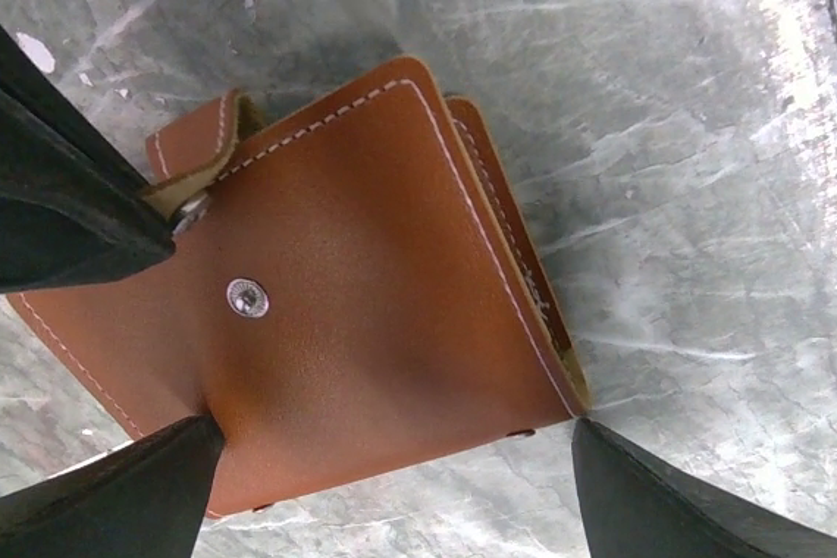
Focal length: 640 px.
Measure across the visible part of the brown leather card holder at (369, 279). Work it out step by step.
Physical span ≈ 10.6 cm
Opposite edges: (72, 372), (519, 213)
Apparent span = √((519 - 72)² + (372 - 213)²) = 474 px
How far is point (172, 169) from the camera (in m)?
0.116
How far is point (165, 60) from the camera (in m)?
0.123
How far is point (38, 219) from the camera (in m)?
0.081
